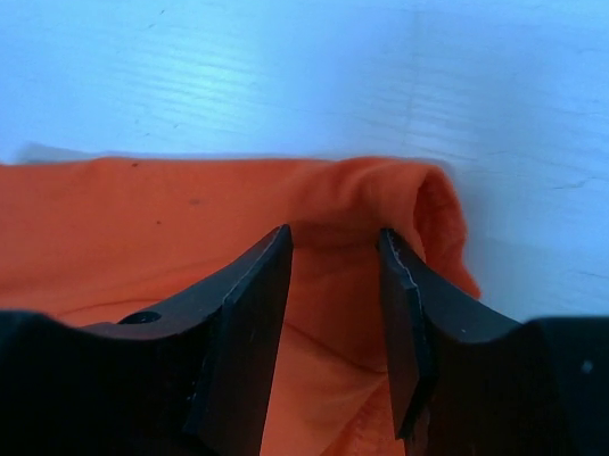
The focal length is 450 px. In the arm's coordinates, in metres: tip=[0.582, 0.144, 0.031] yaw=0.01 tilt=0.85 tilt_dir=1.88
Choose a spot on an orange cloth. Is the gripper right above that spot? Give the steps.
Orange cloth: at (98, 239)
Spot straight below the gripper: (336, 238)
Offset right in the image ~ -0.105 m
Offset up in the image ~ -0.008 m
Image right, in the arm's axes = (cos(yaw), sin(yaw)) = (cos(0.01), sin(0.01)) = (1.000, 0.010)
Image up, in the arm's axes = (-sin(yaw), cos(yaw)) = (-0.010, 1.000)
Move = offset right * image right + offset up * image up = -0.105 * (1.000, 0.010) + (-0.008) * (-0.010, 1.000) = (-0.105, -0.009) m
Goal = tip + move = (0.582, 0.144) + (-0.105, -0.009) = (0.477, 0.135) m
Length of the move = sqrt((-0.105)**2 + (-0.009)**2) = 0.105 m
Lined up (within 0.02 m)? 0.105 >= 0.02, so no
